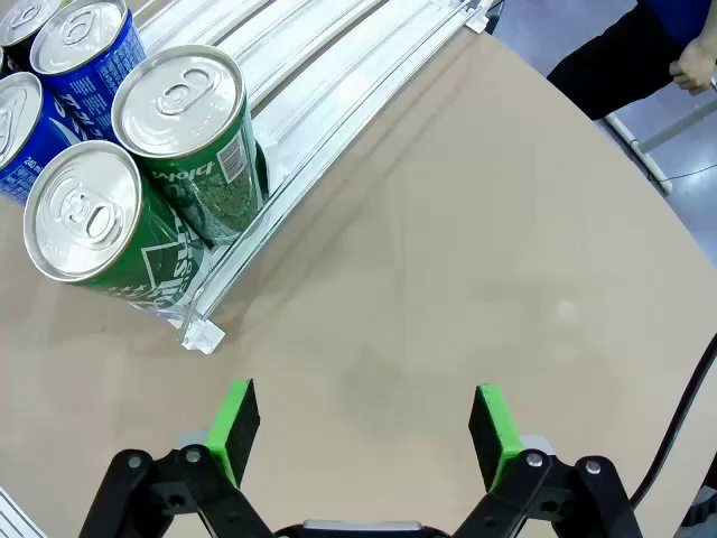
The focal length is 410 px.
camera to the spot at (x=203, y=71) distance pls
Use centimetres. Number only. 13.2
Give the 3D distance separating the spot at (x=394, y=305) and the spot at (x=680, y=239). Use centimetres. Number only. 32.9
Depth of the spot at (x=645, y=516) minus depth of the spot at (x=30, y=214), in centimetres? Number only. 16.7
How far off is the spot at (x=680, y=239) from whoever took this picture, in centimetres? Number only. 33.2
